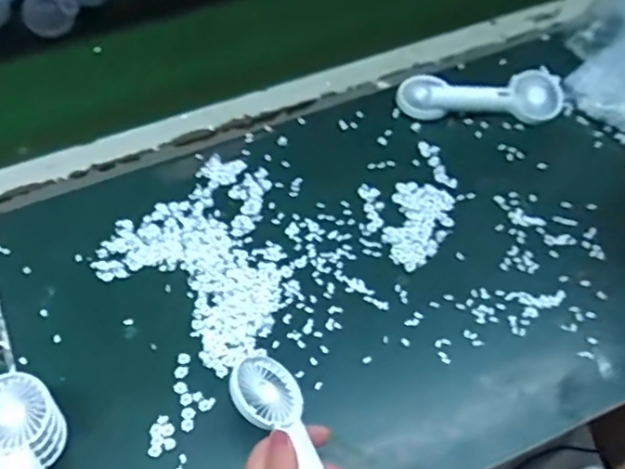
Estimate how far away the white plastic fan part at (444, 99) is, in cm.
61.1
